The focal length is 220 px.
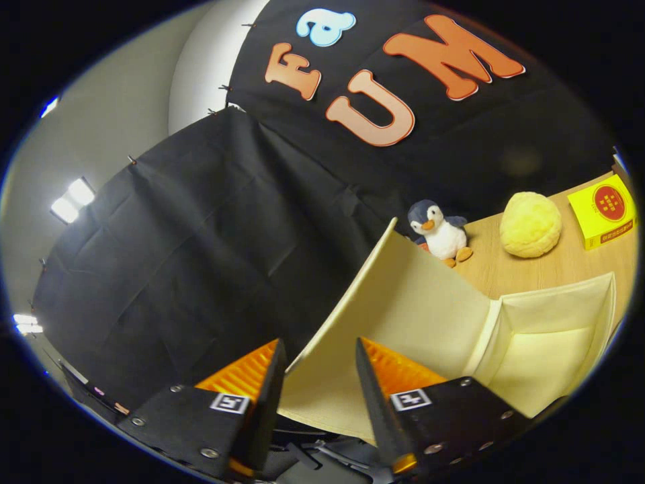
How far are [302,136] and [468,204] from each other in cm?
83.6

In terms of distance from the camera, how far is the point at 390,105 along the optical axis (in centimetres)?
59.2

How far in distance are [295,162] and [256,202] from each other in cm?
31.5

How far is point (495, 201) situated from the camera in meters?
0.628

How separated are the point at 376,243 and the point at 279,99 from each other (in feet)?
3.077

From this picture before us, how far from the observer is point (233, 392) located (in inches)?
2.77

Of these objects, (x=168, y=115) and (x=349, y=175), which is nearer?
(x=349, y=175)

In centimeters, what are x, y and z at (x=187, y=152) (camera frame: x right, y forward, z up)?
(-66.2, 85.8, 51.5)

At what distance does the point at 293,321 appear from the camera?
841 mm

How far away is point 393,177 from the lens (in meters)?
0.884

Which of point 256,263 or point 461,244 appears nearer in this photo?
point 461,244

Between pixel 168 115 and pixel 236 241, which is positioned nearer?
pixel 236 241

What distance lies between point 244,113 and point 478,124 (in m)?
1.147

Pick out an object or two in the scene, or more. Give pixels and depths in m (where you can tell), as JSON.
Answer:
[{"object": "yellow fuzzy ball", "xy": [530, 225]}, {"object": "wooden table", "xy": [525, 272]}, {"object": "storage box", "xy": [546, 349]}, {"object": "plush penguin", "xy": [440, 232], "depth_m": 0.547}, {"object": "yellow carton", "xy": [607, 210]}]

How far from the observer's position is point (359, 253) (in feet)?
3.491

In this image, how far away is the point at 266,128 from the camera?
103.0cm

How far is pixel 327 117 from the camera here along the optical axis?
0.790 m

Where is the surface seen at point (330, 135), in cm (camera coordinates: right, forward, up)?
(4.0, 87.3, 54.2)
